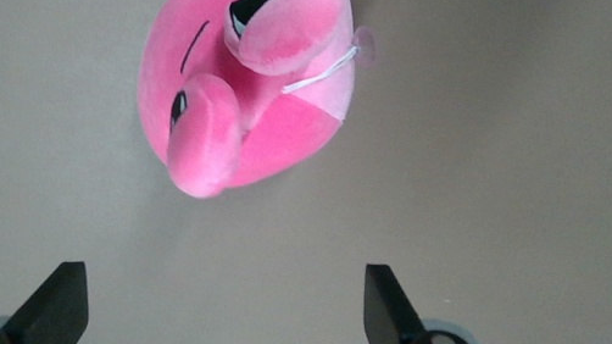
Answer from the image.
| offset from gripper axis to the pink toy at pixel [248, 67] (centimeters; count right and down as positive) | [+0.6, -7.9] |
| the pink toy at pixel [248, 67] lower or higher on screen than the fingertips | higher |
